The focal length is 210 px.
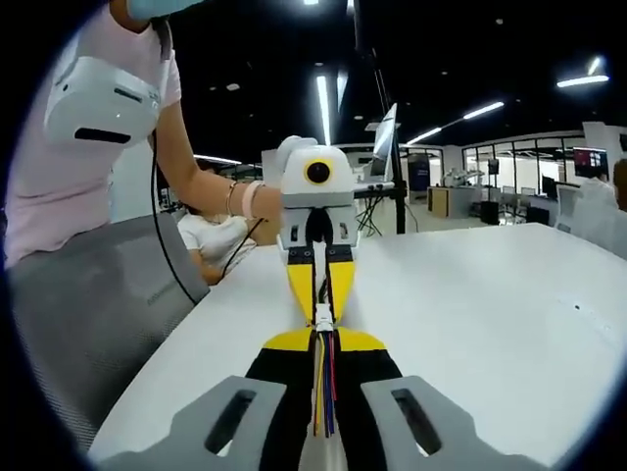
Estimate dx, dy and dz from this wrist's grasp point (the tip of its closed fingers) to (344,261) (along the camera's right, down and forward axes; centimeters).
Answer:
(0.9, -3.7, 4.6)

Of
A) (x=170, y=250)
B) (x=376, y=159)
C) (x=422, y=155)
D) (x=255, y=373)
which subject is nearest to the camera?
(x=255, y=373)

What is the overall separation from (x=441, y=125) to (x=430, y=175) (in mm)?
1418

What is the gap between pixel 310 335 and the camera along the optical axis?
10.6cm

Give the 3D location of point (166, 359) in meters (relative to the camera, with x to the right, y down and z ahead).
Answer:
(-0.181, 0.140, 0.161)

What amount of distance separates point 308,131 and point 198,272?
16.798ft

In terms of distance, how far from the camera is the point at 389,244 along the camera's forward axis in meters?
0.513

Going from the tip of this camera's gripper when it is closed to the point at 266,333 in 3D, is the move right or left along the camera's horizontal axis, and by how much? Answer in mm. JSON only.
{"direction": "left", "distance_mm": 76}

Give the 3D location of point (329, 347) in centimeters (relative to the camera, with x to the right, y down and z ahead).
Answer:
(0.6, 6.7, 11.6)

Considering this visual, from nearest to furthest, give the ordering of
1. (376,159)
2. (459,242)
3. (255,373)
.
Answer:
(255,373) → (459,242) → (376,159)

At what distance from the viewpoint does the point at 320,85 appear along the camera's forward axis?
2493mm

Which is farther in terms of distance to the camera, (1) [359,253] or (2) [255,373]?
(1) [359,253]

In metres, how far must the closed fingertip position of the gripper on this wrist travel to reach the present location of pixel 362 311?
0.140

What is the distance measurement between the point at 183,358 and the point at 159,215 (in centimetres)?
24.6

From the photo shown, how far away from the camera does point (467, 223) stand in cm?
348.6

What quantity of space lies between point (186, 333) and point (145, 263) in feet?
0.410

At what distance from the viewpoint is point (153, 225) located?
267 mm

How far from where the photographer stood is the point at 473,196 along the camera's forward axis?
150.88 inches

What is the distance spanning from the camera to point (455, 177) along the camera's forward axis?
13.450 ft

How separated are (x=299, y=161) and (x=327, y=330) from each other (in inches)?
6.31

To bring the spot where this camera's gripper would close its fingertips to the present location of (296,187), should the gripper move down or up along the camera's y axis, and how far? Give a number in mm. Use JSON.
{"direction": "up", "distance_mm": 109}

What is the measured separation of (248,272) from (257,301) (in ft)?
0.430

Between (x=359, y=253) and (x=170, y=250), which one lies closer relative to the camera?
(x=170, y=250)

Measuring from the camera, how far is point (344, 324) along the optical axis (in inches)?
9.21

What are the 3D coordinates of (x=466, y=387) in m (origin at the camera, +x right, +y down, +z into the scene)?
(0.125, 0.126, 0.109)

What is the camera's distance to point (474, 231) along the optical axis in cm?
54.9

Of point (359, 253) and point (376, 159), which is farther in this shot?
point (376, 159)
